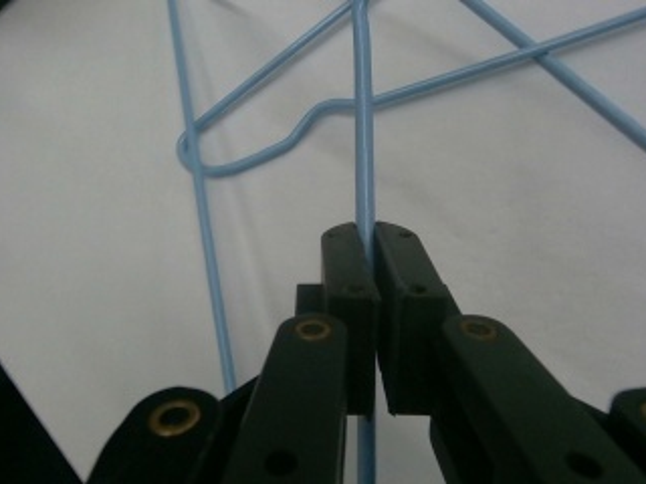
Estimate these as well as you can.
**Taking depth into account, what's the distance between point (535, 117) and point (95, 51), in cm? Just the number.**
23.4

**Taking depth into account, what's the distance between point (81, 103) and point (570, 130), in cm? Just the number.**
24.0

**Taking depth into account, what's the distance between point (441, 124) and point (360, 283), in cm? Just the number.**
12.8

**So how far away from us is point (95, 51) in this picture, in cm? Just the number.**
24.8

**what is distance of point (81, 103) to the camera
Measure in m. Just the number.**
0.238

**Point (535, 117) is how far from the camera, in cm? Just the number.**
17.5

